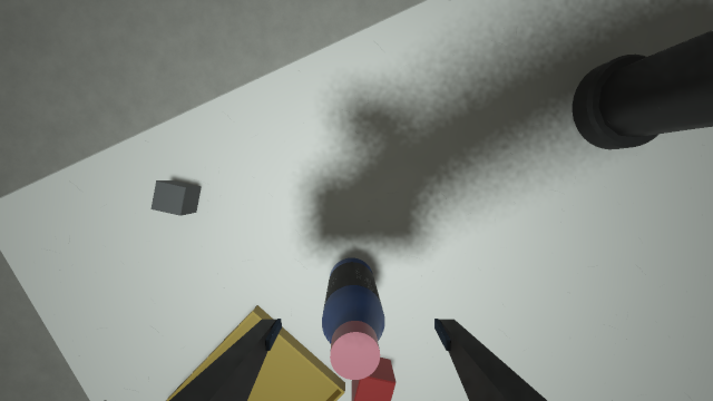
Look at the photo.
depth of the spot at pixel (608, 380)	30.4 cm.
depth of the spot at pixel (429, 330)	29.2 cm.
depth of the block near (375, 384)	25.7 cm.
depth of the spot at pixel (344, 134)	27.3 cm.
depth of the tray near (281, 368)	28.6 cm.
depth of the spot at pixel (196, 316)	28.2 cm.
